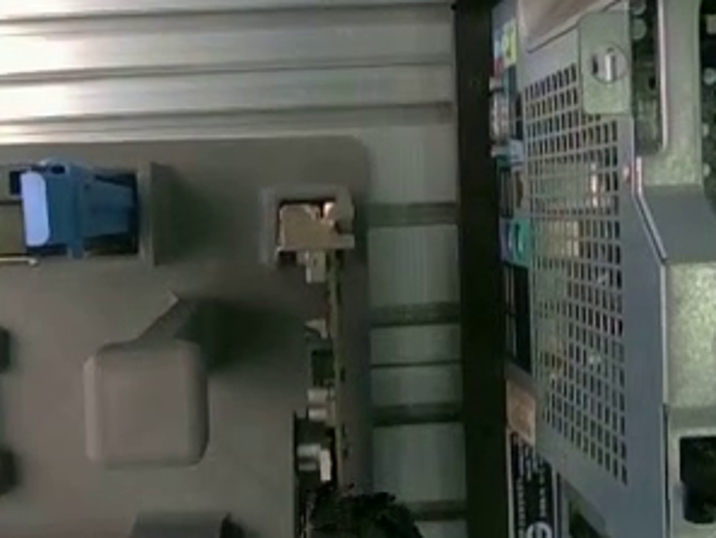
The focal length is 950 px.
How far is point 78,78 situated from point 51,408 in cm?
13.0

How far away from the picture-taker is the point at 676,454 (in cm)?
21.8

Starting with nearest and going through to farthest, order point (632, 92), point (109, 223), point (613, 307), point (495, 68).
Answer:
point (632, 92)
point (613, 307)
point (109, 223)
point (495, 68)

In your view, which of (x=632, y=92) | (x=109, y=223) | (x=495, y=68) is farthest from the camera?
(x=495, y=68)

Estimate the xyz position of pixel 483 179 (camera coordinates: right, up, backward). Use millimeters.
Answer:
(47, 34, -363)

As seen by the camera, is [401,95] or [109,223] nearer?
[109,223]

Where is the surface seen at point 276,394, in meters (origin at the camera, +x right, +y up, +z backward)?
(-0.032, -0.049, -0.373)

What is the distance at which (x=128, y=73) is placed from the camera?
367mm

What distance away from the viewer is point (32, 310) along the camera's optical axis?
0.362m

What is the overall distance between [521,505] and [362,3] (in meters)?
0.205

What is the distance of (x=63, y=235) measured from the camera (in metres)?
0.214

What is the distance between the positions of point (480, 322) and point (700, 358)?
154mm

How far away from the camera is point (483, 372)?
0.367m

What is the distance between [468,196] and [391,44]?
2.69 inches

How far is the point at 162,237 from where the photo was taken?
0.349 metres

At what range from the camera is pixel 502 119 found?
1.137ft

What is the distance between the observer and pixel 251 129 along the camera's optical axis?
372 mm

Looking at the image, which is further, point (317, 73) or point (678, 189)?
point (317, 73)

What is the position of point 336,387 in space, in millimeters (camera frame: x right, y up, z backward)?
(-7, -36, -296)

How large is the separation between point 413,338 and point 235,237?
0.268 ft

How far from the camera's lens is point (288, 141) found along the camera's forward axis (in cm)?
36.8

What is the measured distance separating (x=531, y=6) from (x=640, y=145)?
0.103m

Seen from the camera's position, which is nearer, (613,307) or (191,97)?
(613,307)
